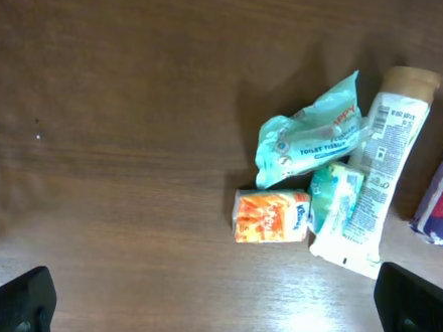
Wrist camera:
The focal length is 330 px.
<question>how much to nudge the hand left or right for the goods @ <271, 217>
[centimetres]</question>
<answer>Right: 5.4 centimetres.</answer>
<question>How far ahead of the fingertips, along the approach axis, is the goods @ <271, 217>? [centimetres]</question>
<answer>20.2 centimetres.</answer>
